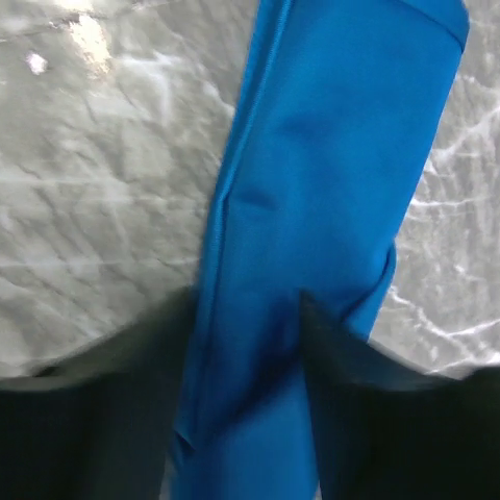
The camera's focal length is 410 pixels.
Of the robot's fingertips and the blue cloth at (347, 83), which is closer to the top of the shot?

The blue cloth at (347, 83)

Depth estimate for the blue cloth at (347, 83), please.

14.5 cm

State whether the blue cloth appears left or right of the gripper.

Right

